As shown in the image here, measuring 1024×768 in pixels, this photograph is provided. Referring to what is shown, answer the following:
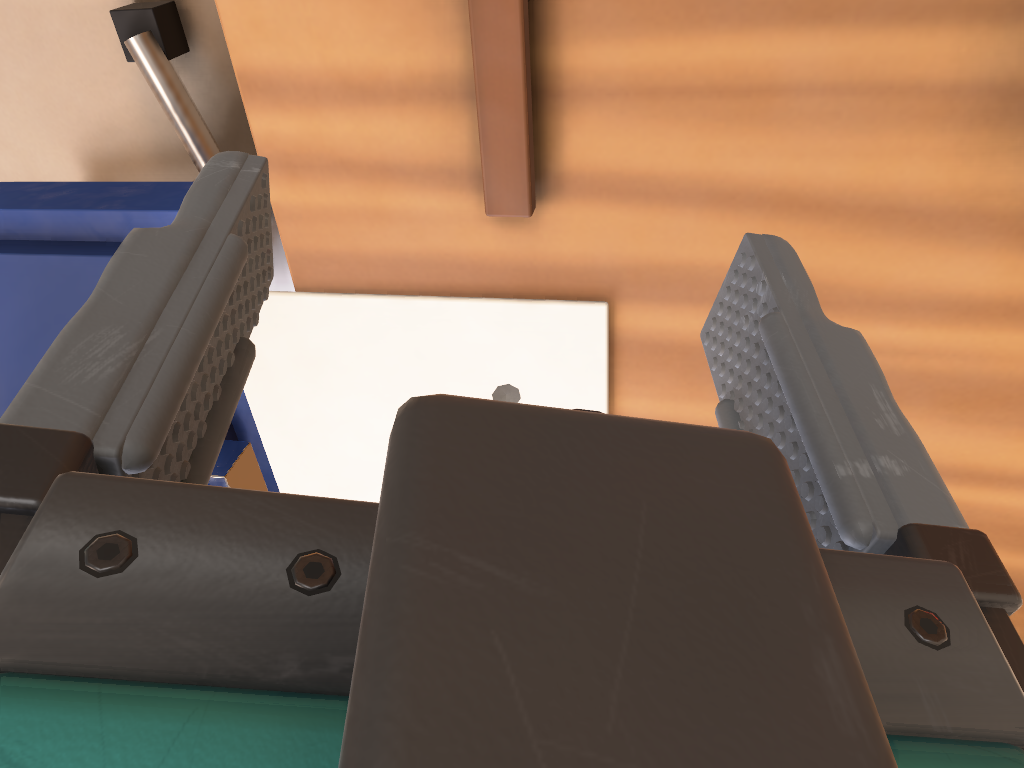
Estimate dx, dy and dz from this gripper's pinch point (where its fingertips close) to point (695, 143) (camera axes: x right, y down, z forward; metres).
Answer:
(0.079, -0.075, 0.161)

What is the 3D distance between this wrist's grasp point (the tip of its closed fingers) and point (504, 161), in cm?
17.9

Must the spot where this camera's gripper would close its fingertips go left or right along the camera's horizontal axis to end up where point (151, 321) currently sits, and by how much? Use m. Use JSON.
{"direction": "left", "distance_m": 0.048}

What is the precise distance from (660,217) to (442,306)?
0.391 feet

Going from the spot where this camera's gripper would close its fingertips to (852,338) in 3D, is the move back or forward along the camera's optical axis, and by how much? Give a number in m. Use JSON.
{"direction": "back", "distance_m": 0.027}

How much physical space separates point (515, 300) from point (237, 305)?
252 mm

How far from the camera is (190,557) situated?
67 millimetres

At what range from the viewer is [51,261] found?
0.674 m

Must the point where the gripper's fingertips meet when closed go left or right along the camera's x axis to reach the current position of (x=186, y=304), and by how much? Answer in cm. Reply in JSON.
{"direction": "left", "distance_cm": 4.5}

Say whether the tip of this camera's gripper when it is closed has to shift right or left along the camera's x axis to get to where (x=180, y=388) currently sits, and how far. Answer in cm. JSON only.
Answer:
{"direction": "left", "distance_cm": 4.2}

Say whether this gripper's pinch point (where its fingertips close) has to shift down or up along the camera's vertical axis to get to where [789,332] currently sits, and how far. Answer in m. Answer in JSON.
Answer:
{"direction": "down", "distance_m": 0.018}

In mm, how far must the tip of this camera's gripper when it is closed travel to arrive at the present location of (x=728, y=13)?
193

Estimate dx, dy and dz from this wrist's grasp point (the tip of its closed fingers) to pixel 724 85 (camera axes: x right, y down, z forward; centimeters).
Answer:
(8.7, -9.3, 14.5)

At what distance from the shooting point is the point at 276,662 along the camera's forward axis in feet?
0.201

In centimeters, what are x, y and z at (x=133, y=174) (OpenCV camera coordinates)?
(-65.1, -36.0, 128.3)

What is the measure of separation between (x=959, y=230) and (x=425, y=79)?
237 mm

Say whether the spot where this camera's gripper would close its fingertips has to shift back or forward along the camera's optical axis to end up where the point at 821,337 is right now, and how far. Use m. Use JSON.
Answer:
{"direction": "back", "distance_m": 0.029}

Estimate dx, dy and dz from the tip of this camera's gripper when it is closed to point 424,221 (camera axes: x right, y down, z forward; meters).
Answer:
(-0.041, -0.052, 0.208)

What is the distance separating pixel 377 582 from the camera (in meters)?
0.045

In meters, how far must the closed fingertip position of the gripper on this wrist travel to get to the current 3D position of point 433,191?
0.210
